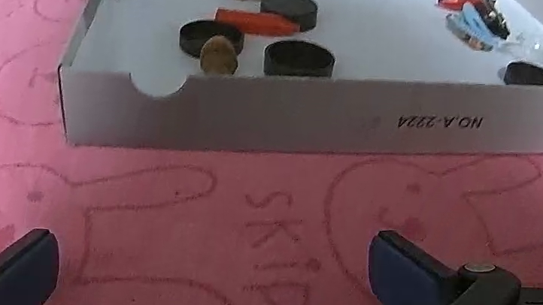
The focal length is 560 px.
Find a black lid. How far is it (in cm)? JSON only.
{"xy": [289, 57], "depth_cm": 26.4}
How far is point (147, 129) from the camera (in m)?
0.210
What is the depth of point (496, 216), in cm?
18.9
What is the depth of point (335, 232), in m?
0.183
